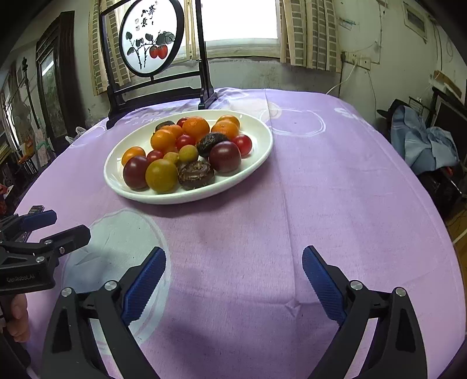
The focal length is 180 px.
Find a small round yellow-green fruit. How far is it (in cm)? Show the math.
Position in the image: (161, 175)
Endpoints: (153, 190), (170, 161)
Size in pixels = √((170 - 153)² + (190 - 161)²) = 34 px
True size ≈ 3.7 cm
Distance from the camera = focal length × true size / size in pixels = 180 × 3.7 / 34 = 19.6 cm
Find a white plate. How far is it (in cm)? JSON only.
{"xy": [260, 134], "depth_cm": 26.7}
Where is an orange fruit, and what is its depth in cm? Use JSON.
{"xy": [197, 128], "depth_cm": 25.8}
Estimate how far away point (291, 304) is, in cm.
11.6
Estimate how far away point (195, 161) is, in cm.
21.7
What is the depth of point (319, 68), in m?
0.66
